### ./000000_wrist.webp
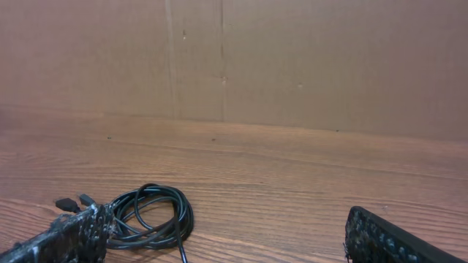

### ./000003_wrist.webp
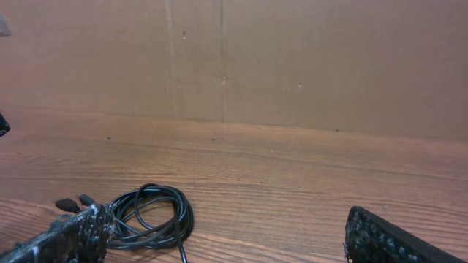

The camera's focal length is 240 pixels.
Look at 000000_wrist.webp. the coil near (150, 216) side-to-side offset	Left: 12.0 centimeters.
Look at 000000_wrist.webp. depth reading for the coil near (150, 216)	34.3 centimeters.
